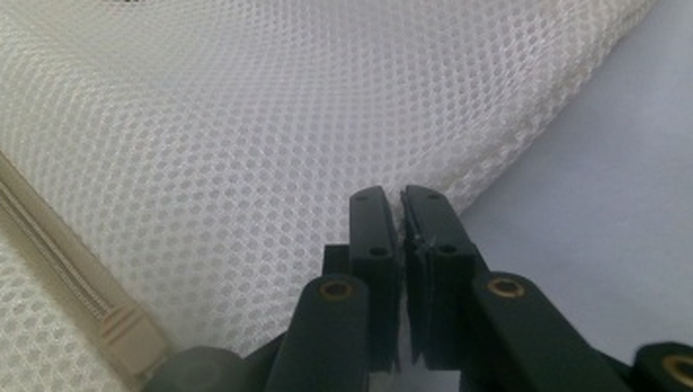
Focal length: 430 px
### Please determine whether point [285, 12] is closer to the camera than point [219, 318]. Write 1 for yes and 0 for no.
0

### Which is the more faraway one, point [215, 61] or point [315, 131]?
Point [215, 61]

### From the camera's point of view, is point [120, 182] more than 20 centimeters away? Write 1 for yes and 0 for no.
0

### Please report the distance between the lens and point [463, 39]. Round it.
15 centimeters

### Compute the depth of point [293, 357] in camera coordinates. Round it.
5 centimeters

